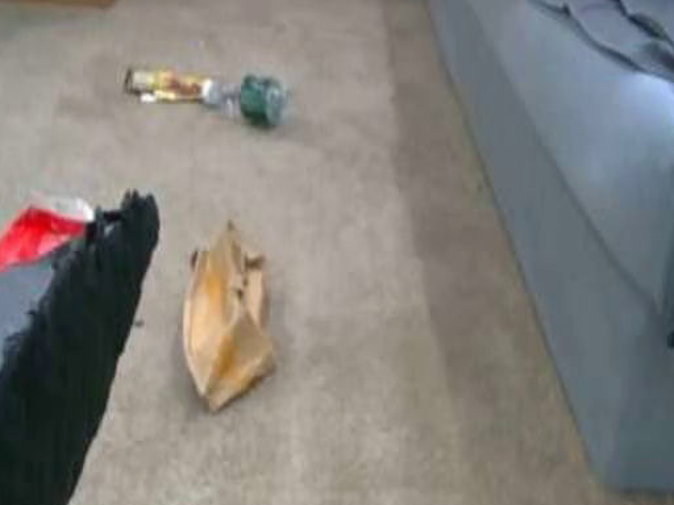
- From the camera, how far is the small bottle @ (x=259, y=100)? Give it in inches.
- ~43.8 inches.
- Which of the tan paper scrap @ (x=228, y=320) or the red-white wrapper @ (x=32, y=230) is the shorter distance from the camera?
- The tan paper scrap.
- Checking: how far is the yellow-brown snack wrapper @ (x=165, y=87) from my camera right now? Give it in inches.
- ~47.7 inches.
- Which is closer: the surface at (x=469, y=439), the surface at (x=267, y=272)?
- The surface at (x=469, y=439).
- What depth does the camera see the surface at (x=664, y=176) at? Give it in inches.
- ~17.5 inches.
- the surface at (x=498, y=87) further from lens than the surface at (x=564, y=476)
Return a boolean.
- True
